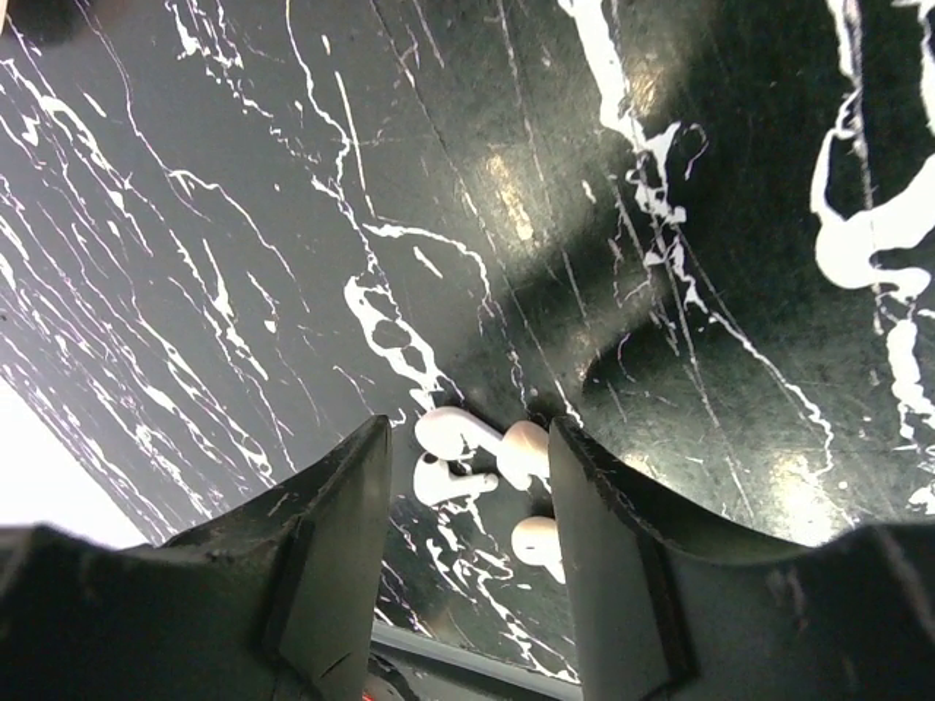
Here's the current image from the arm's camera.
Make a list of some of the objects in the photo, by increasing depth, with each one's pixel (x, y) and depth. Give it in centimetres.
- white mushroom-shaped plastic piece: [452, 434], 18.2 cm
- white mushroom-shaped plastic piece: [535, 541], 18.4 cm
- white mushroom-shaped plastic piece: [434, 482], 20.1 cm

